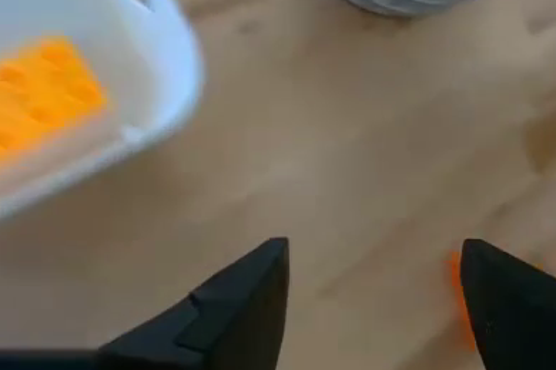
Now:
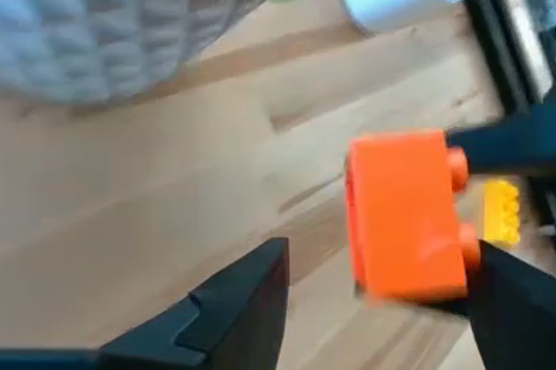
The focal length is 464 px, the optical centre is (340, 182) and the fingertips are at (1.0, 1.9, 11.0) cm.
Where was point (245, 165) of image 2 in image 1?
[510, 67]
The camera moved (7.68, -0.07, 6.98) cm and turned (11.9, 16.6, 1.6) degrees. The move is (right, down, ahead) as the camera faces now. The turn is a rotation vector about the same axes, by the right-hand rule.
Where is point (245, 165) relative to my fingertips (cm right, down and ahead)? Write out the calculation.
In image 1: (510, 67)
Lens distortion: small
Without the rotation = (510, 67) rotated by (-11.9, -16.6, -1.6) degrees = (364, 167)
Disparity in x = 364 − 245 = 119 px
Pixels from centre = 364 − 340 = 24 px
Depth = (focal length × move right − pixels from centre × move ahead) / disparity = (464 × 7.68 − 24 × 6.98) / 119 = (3563.52 − 167.52) / 119 = 3396 / 119 = 28.5 cm
Right of the camera = (x − centre x) × depth / focal length = (245 − 340) × 28.5 / 464 = -5.8 cm
Down from the camera = (y − centre y) × depth / focal length = (165 − 182) × 28.5 / 464 = -1.0 cm
Offset = (right, down, depth) − fingertips = (-5.8, -1.0, 28.5) − (1.0, 1.9, 11.0) = (-6.8, -2.9, 17.5) cm
Is that point where the fingertips would close? no
